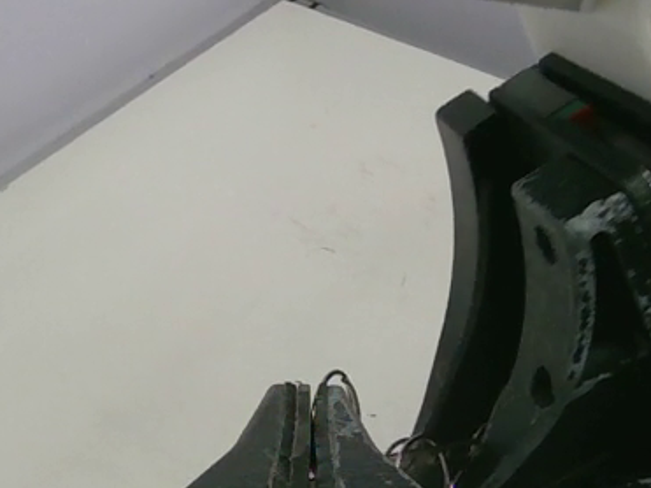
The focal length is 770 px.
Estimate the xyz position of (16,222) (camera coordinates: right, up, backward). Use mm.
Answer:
(-271, 19, -669)

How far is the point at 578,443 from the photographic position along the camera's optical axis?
0.16 metres

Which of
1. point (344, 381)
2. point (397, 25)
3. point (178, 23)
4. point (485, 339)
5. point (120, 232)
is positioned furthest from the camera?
point (397, 25)

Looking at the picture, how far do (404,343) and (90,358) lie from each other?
9.11 inches

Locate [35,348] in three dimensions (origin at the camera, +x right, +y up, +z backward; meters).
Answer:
(-0.218, -0.079, -0.567)

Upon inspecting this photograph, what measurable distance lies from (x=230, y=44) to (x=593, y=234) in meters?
0.77

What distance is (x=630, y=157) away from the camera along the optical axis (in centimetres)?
13.3

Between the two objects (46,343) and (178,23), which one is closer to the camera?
(46,343)

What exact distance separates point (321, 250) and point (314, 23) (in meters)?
0.36

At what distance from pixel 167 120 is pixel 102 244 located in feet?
0.57

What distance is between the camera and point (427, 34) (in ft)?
2.81

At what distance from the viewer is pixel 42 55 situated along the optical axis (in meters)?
0.70

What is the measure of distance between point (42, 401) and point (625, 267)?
48.6 centimetres

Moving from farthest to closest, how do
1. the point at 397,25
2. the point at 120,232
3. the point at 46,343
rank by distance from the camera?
the point at 397,25 > the point at 120,232 > the point at 46,343

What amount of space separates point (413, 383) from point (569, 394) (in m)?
0.38

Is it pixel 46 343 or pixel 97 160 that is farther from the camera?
pixel 97 160

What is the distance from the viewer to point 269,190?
2.234 ft

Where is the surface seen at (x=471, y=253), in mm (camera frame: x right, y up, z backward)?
(35, -3, -182)

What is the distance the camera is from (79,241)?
2.124ft

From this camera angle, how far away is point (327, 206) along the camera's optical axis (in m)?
0.66

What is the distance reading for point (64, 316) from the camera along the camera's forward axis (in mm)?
589

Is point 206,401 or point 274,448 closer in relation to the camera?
point 274,448

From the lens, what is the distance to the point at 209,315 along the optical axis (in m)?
0.58
